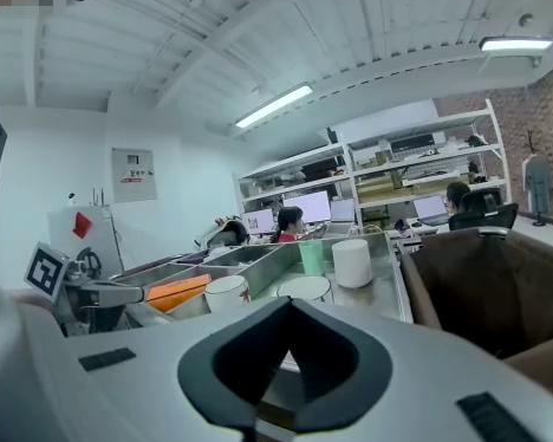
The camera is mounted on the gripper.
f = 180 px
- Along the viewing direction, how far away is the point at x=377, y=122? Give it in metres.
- It's about 3.844 metres away.
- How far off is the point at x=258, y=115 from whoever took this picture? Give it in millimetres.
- It's roughly 2135 millimetres from the lens.
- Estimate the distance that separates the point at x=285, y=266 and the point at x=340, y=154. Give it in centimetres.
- Somewhere around 249.8 centimetres.
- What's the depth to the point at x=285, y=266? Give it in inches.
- Somewhere near 22.9 inches.
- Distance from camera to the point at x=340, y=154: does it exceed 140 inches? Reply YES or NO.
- NO
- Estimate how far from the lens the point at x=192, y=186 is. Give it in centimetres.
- It's roughly 244.3 centimetres from the lens.
